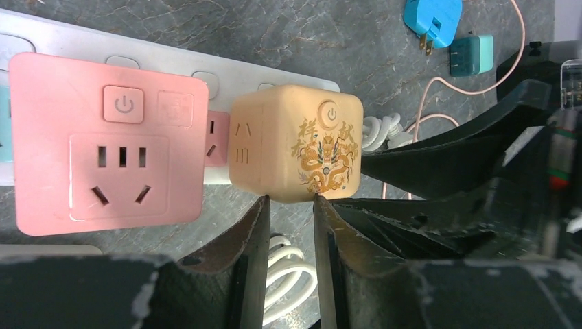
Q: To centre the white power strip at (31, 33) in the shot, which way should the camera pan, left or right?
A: left
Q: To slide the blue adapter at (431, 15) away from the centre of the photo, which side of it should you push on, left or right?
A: left
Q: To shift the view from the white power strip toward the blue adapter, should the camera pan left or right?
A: right
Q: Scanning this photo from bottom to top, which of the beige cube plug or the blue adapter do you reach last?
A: the blue adapter
